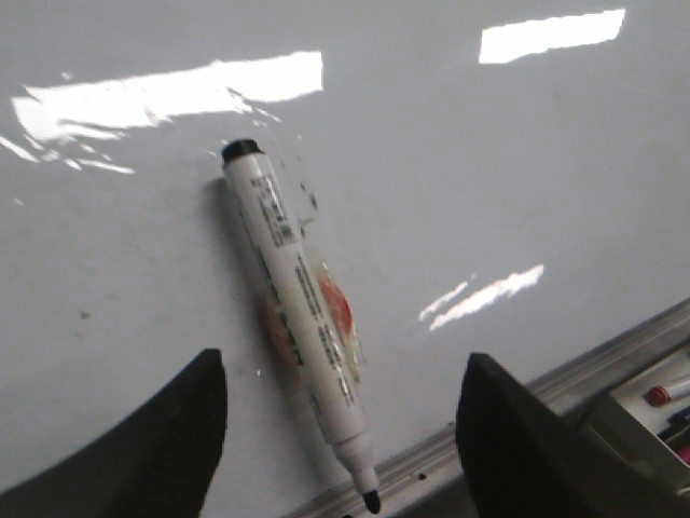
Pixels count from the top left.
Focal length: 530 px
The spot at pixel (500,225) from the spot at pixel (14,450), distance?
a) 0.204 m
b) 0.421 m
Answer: a
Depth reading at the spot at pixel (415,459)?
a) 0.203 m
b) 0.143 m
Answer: a
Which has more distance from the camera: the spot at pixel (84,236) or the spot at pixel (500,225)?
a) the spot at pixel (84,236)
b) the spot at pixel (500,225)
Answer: b
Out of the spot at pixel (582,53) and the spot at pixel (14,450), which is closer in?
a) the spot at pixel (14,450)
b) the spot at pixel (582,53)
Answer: a
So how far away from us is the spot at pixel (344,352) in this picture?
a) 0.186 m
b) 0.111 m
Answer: a
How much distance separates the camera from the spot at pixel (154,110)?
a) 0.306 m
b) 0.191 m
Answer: b
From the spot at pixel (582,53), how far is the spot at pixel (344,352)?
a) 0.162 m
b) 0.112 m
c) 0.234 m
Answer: c
